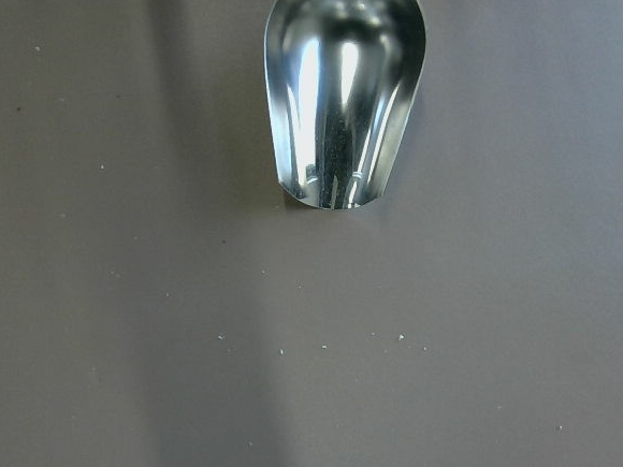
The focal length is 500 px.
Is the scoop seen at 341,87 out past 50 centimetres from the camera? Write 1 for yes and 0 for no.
0
